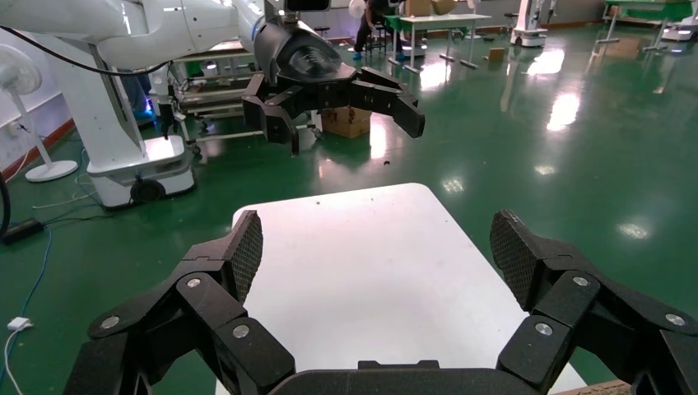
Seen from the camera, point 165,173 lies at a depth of 2.2 metres.
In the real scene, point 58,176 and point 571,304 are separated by 3.1 metres, point to point.
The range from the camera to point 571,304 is 0.1 metres.
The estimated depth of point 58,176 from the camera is 2.4 metres.
